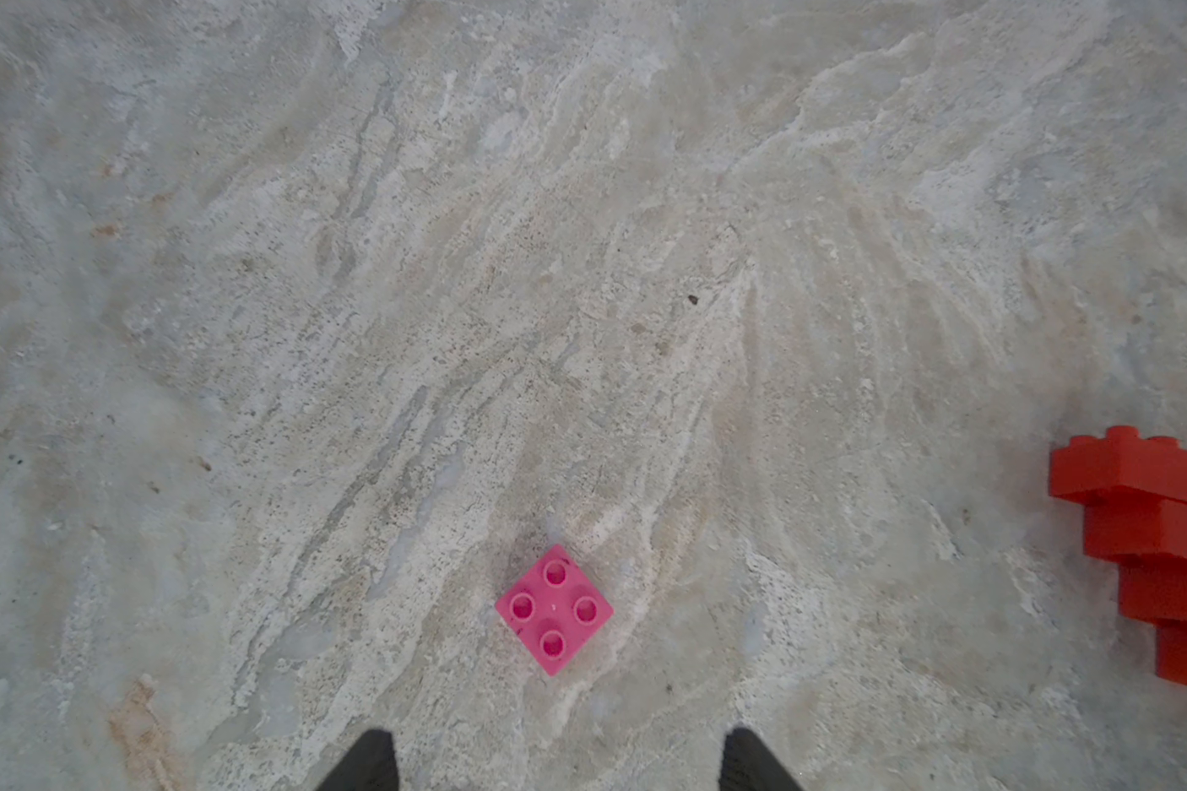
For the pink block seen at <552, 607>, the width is 0.031 metres.
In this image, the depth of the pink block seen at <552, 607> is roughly 0.205 metres.
